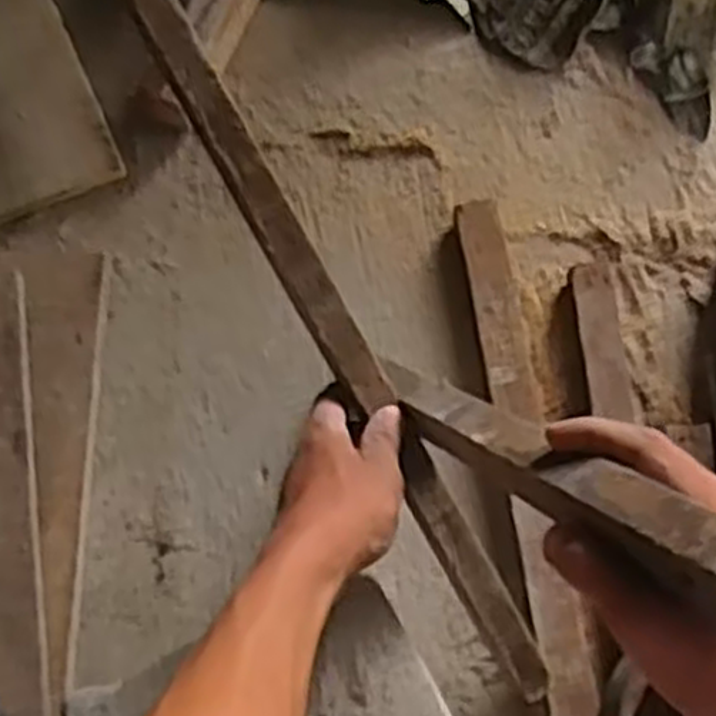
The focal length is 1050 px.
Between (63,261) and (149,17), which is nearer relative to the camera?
(149,17)

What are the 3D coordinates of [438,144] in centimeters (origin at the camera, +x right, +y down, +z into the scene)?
(6.1, -16.2, 79.6)

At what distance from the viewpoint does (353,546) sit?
1.675ft

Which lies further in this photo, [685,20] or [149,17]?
[685,20]

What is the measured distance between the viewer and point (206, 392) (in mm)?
749

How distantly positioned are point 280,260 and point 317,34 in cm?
31.1

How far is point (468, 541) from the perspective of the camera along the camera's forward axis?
626 millimetres

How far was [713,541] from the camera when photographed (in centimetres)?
33.9

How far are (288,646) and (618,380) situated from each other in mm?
370

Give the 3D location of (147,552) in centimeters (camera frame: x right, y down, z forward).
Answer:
(-14.3, 13.2, 71.2)

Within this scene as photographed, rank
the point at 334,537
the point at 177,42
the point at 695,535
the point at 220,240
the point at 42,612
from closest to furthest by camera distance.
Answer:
the point at 695,535
the point at 334,537
the point at 177,42
the point at 42,612
the point at 220,240

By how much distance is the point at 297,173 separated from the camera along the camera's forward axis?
2.603 feet

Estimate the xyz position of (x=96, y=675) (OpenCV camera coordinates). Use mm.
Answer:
(-172, 208, 688)

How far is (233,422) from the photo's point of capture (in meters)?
0.74

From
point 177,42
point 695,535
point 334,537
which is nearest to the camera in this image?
point 695,535

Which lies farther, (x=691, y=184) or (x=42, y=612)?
(x=691, y=184)

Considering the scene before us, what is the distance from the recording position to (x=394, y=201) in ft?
2.57

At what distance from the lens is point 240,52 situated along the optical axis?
81.8cm

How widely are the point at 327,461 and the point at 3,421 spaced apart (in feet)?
0.87

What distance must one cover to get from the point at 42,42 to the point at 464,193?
0.34 metres

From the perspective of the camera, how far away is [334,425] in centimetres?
57.4

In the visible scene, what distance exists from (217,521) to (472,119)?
14.04 inches

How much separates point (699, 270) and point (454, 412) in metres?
0.31
